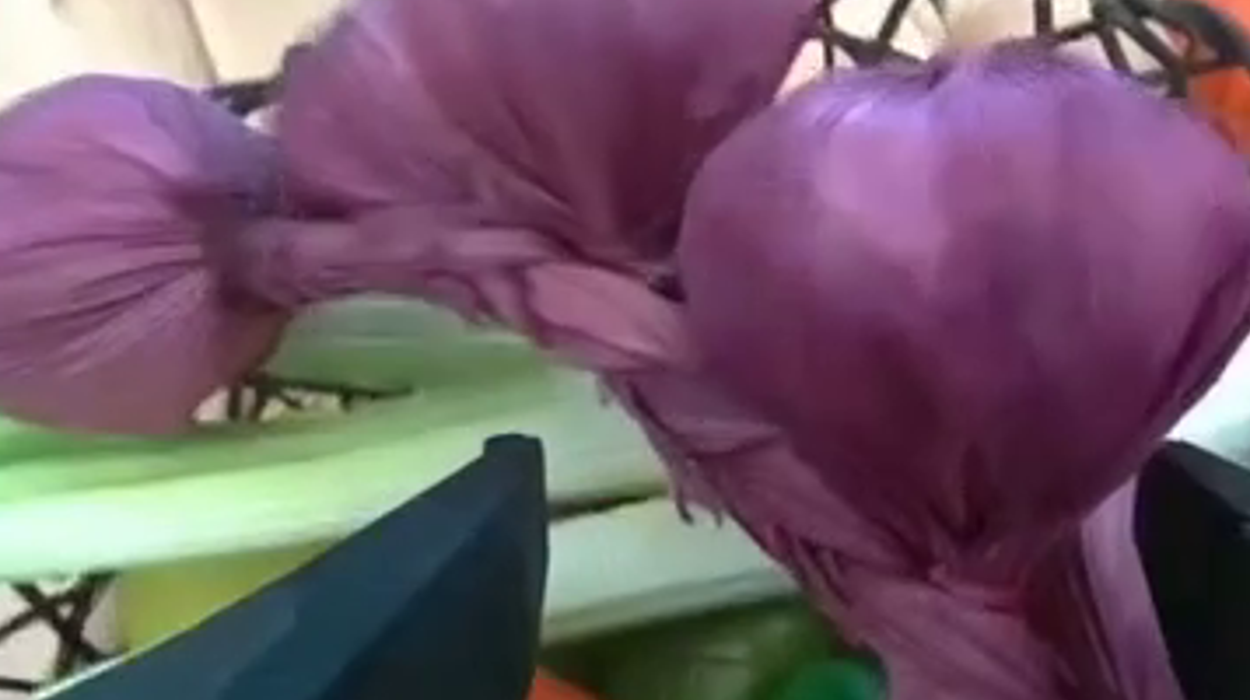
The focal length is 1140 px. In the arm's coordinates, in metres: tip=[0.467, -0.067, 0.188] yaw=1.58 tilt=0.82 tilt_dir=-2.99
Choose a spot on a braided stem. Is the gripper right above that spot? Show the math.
Braided stem: at (922, 652)
Going straight down, the gripper lands at: (862, 480)
Error right in the picture ≈ 0.005 m
Error up in the picture ≈ -0.015 m
Picture right, in the arm's axes = (cos(yaw), sin(yaw)) = (cos(1.58), sin(1.58)) = (-0.009, 1.000)
Picture up, in the arm's axes = (-sin(yaw), cos(yaw)) = (-1.000, -0.009)
Move = error right × picture right + error up × picture up = 0.005 × (-0.009, 1.000) + (-0.015) × (-1.000, -0.009) = (0.015, 0.005) m
Goal = tip + move = (0.467, -0.067) + (0.015, 0.005) = (0.482, -0.062) m
Length of the move = √(0.015² + 0.005²) = 0.016 m
Lined up (within 0.02 m)? 0.016 < 0.02, so yes
